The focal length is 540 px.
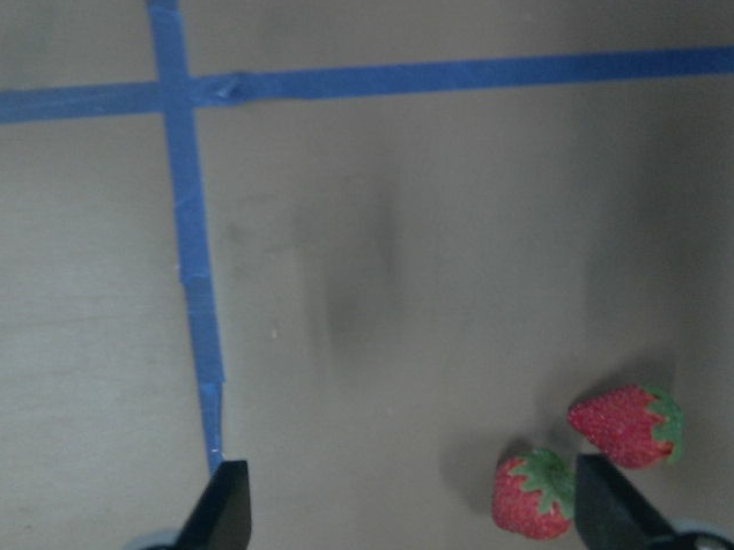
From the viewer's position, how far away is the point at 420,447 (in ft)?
0.70

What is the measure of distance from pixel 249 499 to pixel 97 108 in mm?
132

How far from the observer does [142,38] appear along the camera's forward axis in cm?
17.3

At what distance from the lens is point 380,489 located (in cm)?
21.4

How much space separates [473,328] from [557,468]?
6.2 centimetres

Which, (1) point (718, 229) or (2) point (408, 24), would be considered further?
(1) point (718, 229)

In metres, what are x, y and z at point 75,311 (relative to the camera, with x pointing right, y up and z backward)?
(-0.101, -0.013, -0.186)

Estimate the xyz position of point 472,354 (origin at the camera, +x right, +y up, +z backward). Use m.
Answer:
(0.041, -0.031, -0.208)

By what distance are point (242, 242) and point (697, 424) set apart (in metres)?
0.20

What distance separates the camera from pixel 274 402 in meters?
0.20

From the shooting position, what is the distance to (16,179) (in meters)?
0.18

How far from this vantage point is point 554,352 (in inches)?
8.37

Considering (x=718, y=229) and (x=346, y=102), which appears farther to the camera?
(x=718, y=229)

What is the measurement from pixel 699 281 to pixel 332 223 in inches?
5.87

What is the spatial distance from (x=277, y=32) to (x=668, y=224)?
0.16 m

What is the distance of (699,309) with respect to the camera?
0.22m

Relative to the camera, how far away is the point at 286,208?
0.19 metres

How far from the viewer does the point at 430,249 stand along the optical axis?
198 millimetres

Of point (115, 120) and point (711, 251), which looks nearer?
point (115, 120)

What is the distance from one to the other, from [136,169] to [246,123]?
40 millimetres

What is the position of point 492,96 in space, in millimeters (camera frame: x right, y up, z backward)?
(45, 63, -191)
